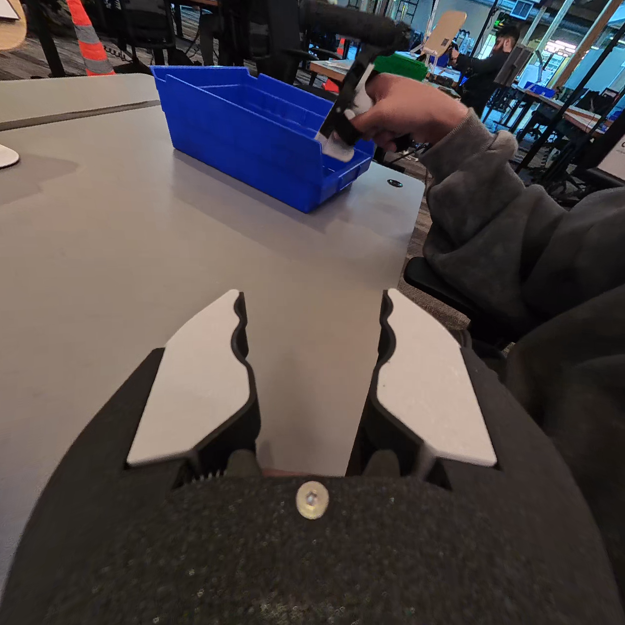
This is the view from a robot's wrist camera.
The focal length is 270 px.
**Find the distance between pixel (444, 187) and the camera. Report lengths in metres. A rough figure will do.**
Somewhere near 0.35 metres.

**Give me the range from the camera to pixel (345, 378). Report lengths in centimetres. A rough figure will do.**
About 24 centimetres.

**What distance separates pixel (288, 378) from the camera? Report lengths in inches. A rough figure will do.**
Pixel (288, 378) sits about 9 inches away.

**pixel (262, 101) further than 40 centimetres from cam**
yes

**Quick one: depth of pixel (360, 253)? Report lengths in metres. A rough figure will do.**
Estimated at 0.37 metres.

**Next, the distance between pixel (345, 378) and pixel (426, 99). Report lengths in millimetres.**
Around 342 millimetres.

